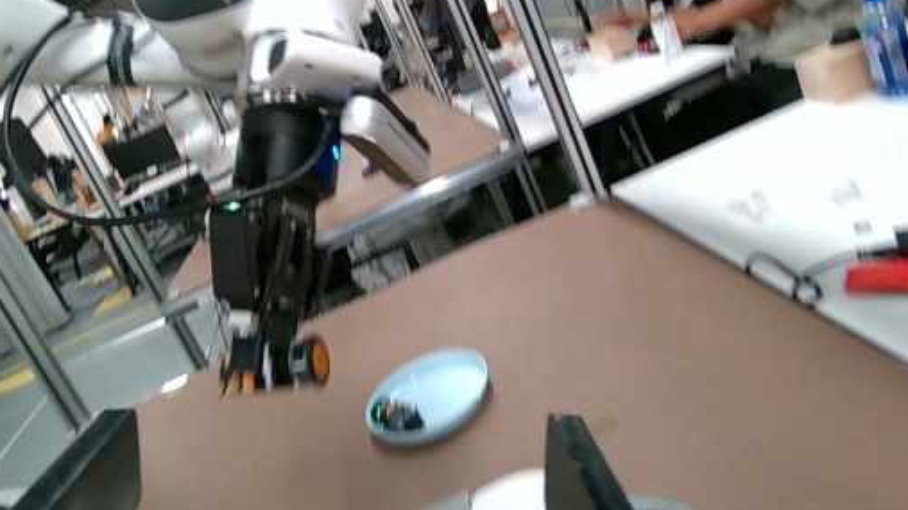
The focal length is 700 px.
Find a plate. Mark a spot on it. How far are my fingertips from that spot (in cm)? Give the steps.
Where the fingertips would meet: at (349, 428), depth ≈ 16.4 cm
Plate: at (445, 383), depth ≈ 96.8 cm
Ahead = object depth - fingertip depth = 96.8 - 16.4 = 80.4 cm
Right of the fingertips ≈ 8.1 cm
Down from the fingertips ≈ 23.0 cm
Distance = √(ahead² + right² + down²) = √(80.4² + 8.1² + 23.0²) = 84.0 cm
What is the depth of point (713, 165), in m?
1.317
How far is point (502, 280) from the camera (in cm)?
123.3
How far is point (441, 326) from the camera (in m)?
1.158
